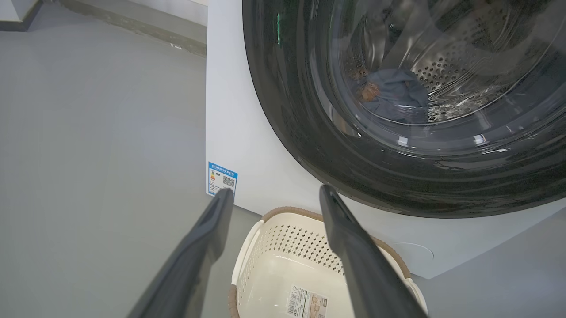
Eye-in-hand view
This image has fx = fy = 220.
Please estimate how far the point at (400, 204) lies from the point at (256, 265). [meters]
Close to 0.299m.
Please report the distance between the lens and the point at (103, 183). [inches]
19.5in from the camera.
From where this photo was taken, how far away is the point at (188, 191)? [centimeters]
Depth: 53.1cm.
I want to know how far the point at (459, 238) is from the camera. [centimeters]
I'd estimate 37.5cm.
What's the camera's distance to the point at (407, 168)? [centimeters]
Approximately 29.7cm.
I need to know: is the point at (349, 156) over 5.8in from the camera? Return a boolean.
true
